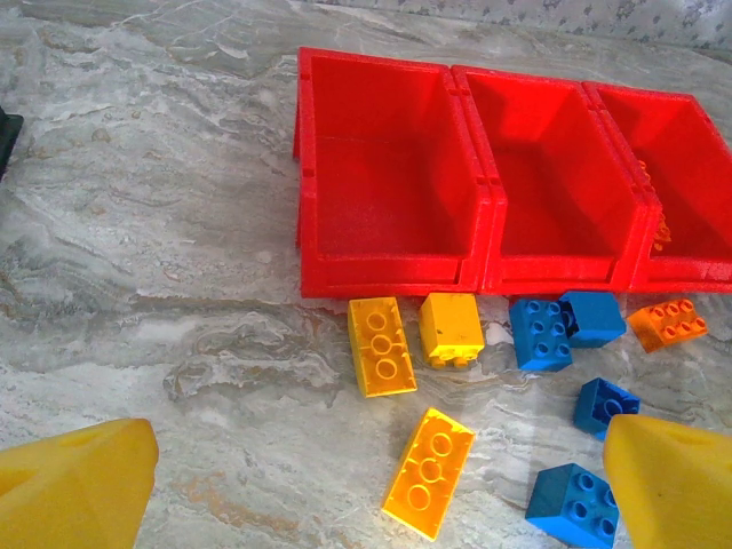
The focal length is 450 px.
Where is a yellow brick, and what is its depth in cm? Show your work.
Position in the image: (428, 471)
Endpoints: (407, 526), (453, 420)
Apparent size = sqrt((453 - 407)**2 + (526 - 420)**2) = 116 px
Real size ~ 6.5 cm
Depth = focal length * real size / apparent size = 450 * 6.5 / 116 = 25.2 cm
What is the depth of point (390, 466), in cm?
26.9
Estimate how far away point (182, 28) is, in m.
0.434
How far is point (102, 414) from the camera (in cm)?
25.1
